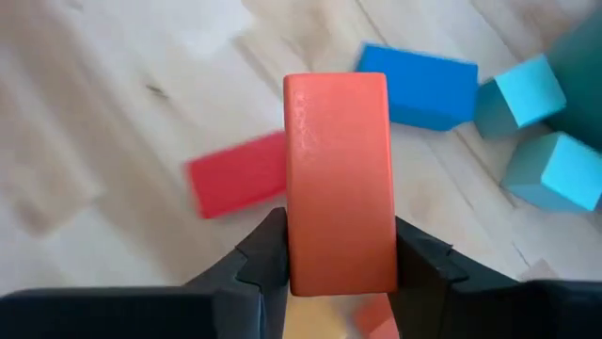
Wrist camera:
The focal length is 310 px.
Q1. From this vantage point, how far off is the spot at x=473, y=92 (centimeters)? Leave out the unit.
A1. 15.4

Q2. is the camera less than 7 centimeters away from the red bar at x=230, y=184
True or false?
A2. False

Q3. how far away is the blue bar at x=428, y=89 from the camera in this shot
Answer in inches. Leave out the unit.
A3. 6.0

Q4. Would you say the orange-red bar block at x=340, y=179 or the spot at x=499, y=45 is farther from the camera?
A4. spot at x=499, y=45

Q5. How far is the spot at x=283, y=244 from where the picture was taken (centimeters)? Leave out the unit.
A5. 8.1

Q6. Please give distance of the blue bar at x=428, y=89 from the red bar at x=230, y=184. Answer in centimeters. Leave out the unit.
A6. 11.0

